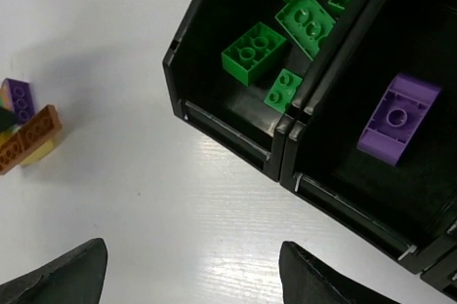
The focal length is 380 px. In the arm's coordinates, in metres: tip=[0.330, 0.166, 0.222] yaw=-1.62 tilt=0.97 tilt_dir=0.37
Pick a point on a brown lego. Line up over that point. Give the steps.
Brown lego: at (42, 128)
Where the gripper would land: (324, 218)
Gap right in the picture ≈ -0.312 m
Gap up in the picture ≈ 0.097 m
Picture right, in the arm's axes = (cos(yaw), sin(yaw)) = (cos(-1.62), sin(-1.62)) = (-0.049, -0.999)
Picture up, in the arm's axes = (-sin(yaw), cos(yaw)) = (0.999, -0.049)
Move = gap right × picture right + gap up × picture up = -0.312 × (-0.049, -0.999) + 0.097 × (0.999, -0.049) = (0.112, 0.307) m
Target = tip + move = (0.330, 0.166) + (0.112, 0.307) = (0.442, 0.473) m
Distance to move = √(0.112² + 0.307²) = 0.327 m
Lined up already (within 0.02 m)? 0.327 ≥ 0.02, so no
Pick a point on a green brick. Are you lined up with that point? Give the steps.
Green brick: at (254, 53)
Where the gripper would land: (324, 218)
Gap right in the picture ≈ -0.051 m
Gap up in the picture ≈ 0.139 m
Picture right, in the arm's axes = (cos(yaw), sin(yaw)) = (cos(-1.62), sin(-1.62)) = (-0.049, -0.999)
Picture up, in the arm's axes = (-sin(yaw), cos(yaw)) = (0.999, -0.049)
Move = gap right × picture right + gap up × picture up = -0.051 × (-0.049, -0.999) + 0.139 × (0.999, -0.049) = (0.141, 0.044) m
Target = tip + move = (0.330, 0.166) + (0.141, 0.044) = (0.471, 0.210) m
Distance to move = √(0.141² + 0.044²) = 0.148 m
Lined up (within 0.02 m)? 0.148 ≥ 0.02, so no
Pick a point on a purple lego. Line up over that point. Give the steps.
Purple lego: at (408, 98)
Where the gripper would land: (324, 218)
Gap right in the picture ≈ 0.064 m
Gap up in the picture ≈ 0.088 m
Picture right, in the arm's axes = (cos(yaw), sin(yaw)) = (cos(-1.62), sin(-1.62)) = (-0.049, -0.999)
Picture up, in the arm's axes = (-sin(yaw), cos(yaw)) = (0.999, -0.049)
Move = gap right × picture right + gap up × picture up = 0.064 × (-0.049, -0.999) + 0.088 × (0.999, -0.049) = (0.085, -0.068) m
Target = tip + move = (0.330, 0.166) + (0.085, -0.068) = (0.415, 0.098) m
Distance to move = √(0.085² + (-0.068)²) = 0.109 m
Lined up already (within 0.02 m)? 0.109 ≥ 0.02, so no
